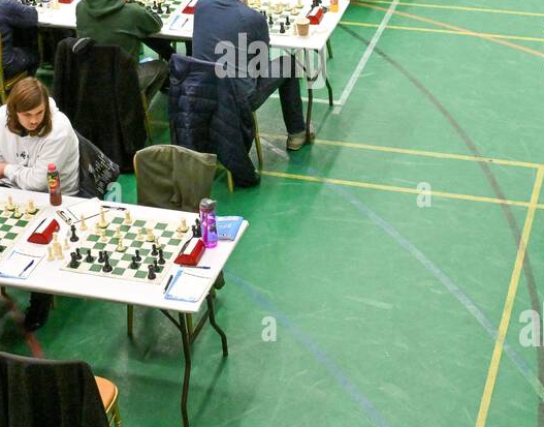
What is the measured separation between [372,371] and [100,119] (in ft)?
9.27

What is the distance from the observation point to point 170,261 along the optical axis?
6.73 m

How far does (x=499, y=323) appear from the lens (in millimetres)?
7495

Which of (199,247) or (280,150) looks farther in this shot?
(280,150)

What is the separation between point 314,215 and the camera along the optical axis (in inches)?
336

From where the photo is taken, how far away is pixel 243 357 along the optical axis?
24.1 ft

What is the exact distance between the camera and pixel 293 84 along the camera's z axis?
351 inches

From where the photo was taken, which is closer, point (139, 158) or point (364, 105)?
point (139, 158)

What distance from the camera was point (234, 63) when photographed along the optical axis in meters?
8.36

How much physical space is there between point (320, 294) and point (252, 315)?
18.9 inches

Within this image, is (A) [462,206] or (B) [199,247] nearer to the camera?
(B) [199,247]

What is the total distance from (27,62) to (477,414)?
4.53m

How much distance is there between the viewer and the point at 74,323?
7.69 metres

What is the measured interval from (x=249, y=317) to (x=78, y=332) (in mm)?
1073

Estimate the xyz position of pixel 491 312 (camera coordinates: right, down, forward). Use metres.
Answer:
(1.38, 0.62, 7.58)

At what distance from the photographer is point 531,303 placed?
7619 millimetres

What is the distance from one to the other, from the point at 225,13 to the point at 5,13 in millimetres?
1898

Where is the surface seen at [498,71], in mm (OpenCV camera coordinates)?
(1913, -1195, 10062)

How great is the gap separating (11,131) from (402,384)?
280 centimetres

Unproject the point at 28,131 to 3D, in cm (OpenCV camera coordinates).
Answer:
(-148, -49, 724)

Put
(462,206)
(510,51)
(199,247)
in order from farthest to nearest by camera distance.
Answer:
(510,51)
(462,206)
(199,247)

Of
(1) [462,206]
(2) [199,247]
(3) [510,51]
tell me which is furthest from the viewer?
(3) [510,51]

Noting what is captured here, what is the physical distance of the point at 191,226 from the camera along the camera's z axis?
274 inches
